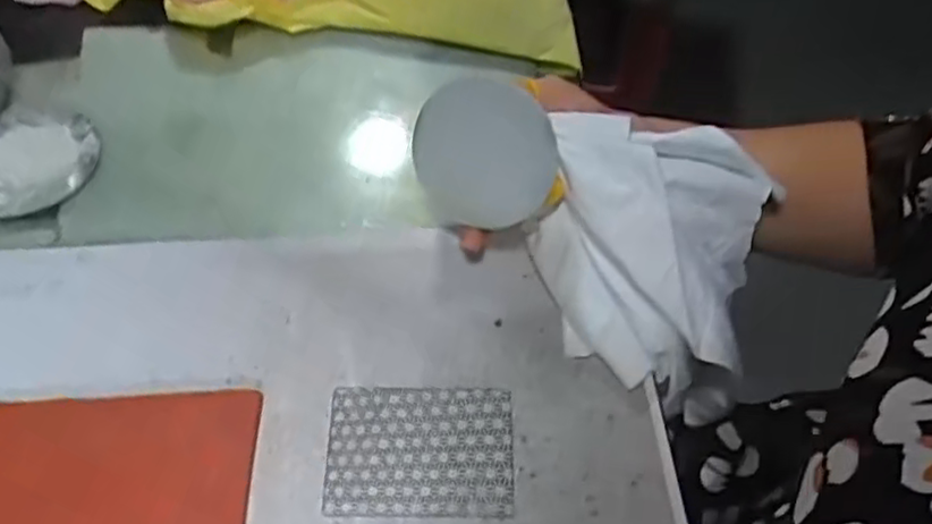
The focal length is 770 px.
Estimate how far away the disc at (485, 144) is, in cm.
39.7
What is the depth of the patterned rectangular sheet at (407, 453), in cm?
36.4
